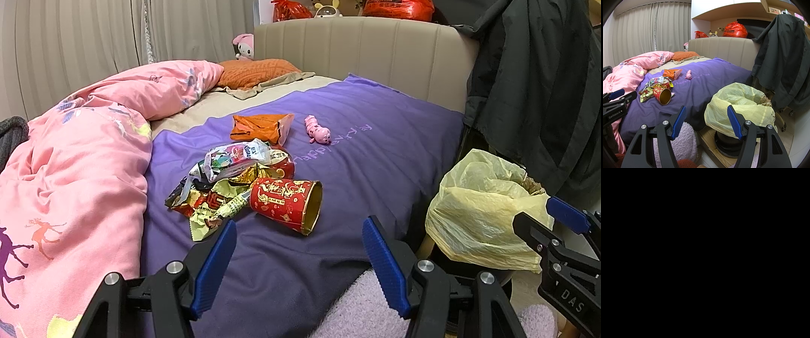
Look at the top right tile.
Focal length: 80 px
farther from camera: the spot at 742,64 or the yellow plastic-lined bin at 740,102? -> The spot at 742,64
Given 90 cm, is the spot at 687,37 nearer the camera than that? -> No
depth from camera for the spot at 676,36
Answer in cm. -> 190.6 cm
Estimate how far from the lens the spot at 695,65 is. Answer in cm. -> 80.0 cm
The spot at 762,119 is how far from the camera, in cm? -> 17.1 cm
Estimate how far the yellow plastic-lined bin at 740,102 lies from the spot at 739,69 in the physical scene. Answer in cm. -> 51.5 cm
